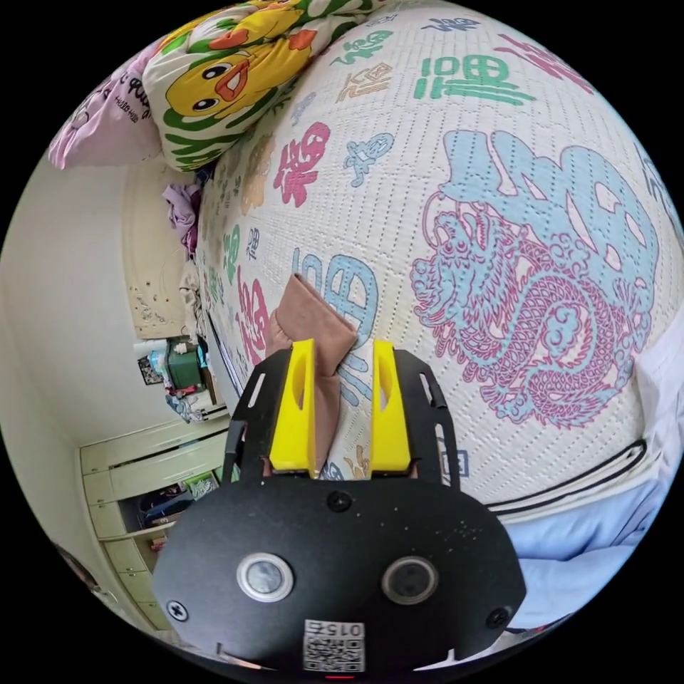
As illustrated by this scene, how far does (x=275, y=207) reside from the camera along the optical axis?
30.5 cm

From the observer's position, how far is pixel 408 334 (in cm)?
18.1

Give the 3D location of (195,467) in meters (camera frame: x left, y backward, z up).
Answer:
(2.205, -2.202, -1.759)

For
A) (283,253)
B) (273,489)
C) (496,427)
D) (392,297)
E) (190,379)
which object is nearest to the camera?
(273,489)

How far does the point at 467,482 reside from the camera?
156 millimetres

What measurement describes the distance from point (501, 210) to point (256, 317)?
1.534 feet

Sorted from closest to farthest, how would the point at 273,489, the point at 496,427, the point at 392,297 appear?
the point at 273,489 → the point at 496,427 → the point at 392,297

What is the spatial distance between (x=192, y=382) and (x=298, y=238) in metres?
2.535

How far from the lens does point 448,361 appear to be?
0.157m

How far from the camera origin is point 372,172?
16.2 cm

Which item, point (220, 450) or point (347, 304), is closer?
point (347, 304)

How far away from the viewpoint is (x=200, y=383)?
209.9 centimetres

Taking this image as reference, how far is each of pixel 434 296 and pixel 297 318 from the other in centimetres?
18.1

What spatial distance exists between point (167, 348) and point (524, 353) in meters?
2.653

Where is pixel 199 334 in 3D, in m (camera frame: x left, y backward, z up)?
(1.267, -1.500, 0.123)

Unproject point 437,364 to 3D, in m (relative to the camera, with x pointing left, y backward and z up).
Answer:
(-0.082, -0.165, -0.014)

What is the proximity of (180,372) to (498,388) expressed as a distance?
261.0 centimetres

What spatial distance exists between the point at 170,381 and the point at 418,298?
2640mm

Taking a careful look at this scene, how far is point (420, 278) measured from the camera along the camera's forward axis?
0.160 m

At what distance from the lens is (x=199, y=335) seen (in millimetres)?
1521

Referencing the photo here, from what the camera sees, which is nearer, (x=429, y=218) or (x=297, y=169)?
(x=429, y=218)

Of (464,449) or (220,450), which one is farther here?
(220,450)

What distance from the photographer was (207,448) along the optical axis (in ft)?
8.148
